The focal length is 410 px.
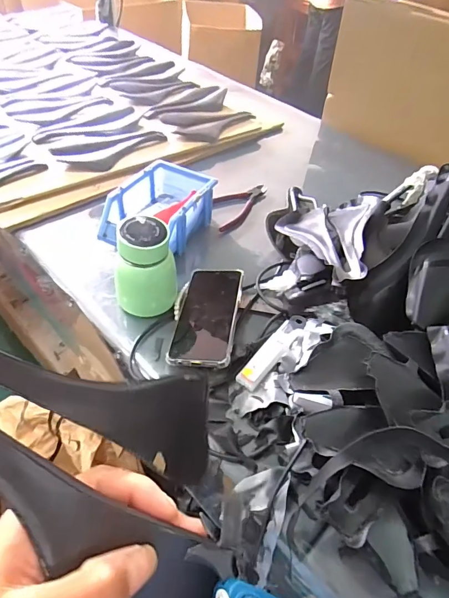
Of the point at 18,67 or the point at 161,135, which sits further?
the point at 18,67

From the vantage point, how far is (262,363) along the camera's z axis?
0.499 m

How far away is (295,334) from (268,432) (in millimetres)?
135

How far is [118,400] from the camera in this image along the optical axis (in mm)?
227

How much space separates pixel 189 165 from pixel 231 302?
16.82 inches

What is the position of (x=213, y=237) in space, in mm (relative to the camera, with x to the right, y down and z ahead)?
(-19, -108, 717)

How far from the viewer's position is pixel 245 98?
1057mm

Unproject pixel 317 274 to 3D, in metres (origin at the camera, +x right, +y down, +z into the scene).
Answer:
(0.121, -0.032, 0.536)

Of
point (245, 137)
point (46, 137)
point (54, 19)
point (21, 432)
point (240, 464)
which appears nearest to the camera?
point (240, 464)

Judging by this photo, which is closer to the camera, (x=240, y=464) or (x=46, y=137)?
(x=240, y=464)

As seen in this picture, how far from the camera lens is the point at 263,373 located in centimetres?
49.4

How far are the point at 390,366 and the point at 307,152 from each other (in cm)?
89.5

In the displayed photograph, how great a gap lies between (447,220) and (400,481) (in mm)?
299

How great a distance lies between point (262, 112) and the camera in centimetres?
104.2

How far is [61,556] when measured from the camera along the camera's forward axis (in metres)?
0.181

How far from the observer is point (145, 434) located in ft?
0.797

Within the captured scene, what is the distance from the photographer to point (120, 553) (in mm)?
180

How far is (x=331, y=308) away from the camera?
54.5 cm

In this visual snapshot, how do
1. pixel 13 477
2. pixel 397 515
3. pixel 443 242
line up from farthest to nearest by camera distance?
pixel 443 242
pixel 397 515
pixel 13 477

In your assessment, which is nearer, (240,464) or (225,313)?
(240,464)

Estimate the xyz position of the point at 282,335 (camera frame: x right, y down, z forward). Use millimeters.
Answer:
(75, 47, 529)

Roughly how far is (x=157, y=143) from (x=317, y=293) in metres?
0.518

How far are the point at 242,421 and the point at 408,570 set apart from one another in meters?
0.200
